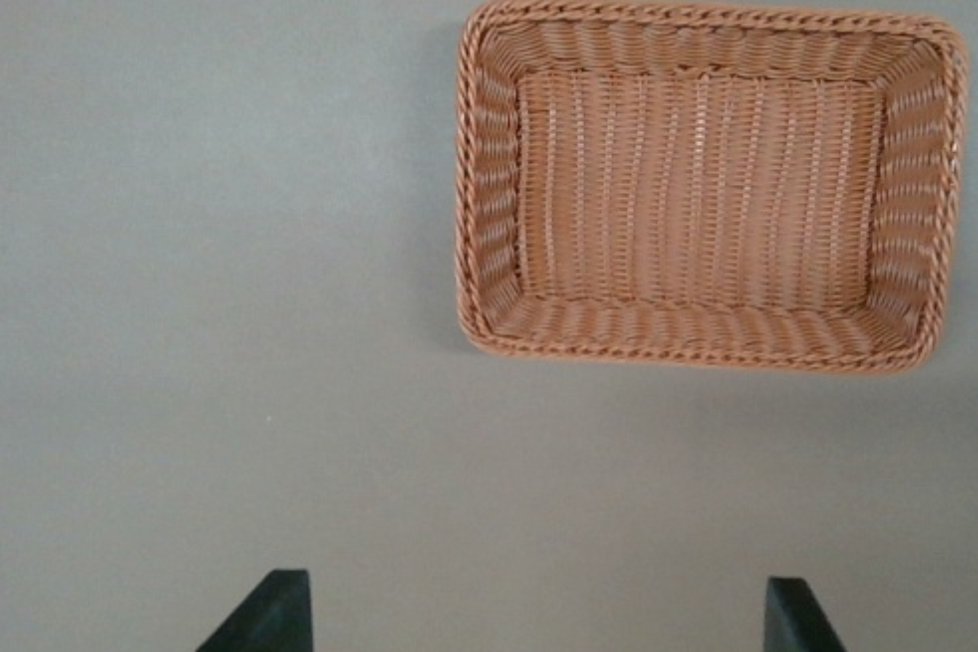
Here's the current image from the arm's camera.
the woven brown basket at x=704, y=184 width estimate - 34.1 cm.
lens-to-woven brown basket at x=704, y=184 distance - 58.9 cm.
